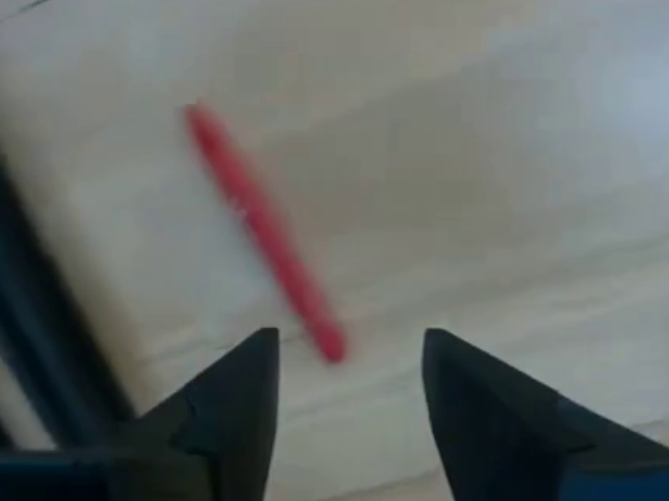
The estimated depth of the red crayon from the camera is 16 centimetres.
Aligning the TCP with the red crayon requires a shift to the left.
